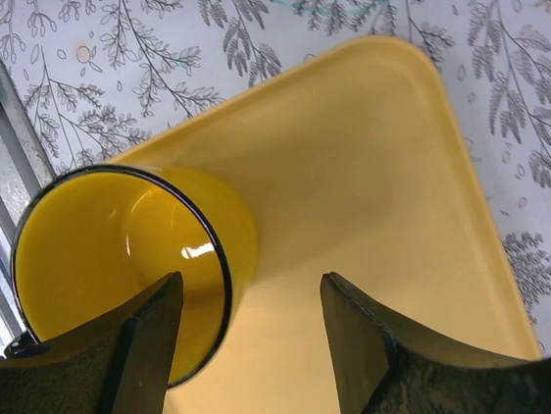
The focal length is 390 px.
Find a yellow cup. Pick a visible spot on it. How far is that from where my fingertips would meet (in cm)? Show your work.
Where the fingertips would meet: pixel (251, 280), depth ≈ 14.9 cm
Yellow cup: pixel (123, 267), depth ≈ 20.4 cm
Ahead = object depth − fingertip depth = 20.4 − 14.9 = 5.5 cm
Right of the fingertips ≈ -6.9 cm
Down from the fingertips ≈ 0.0 cm
Distance = √(ahead² + right² + down²) = √(5.5² + (-6.9)² + 0.0²) = 8.8 cm
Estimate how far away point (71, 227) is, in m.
0.164
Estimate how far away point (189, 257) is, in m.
0.208
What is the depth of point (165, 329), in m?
0.120
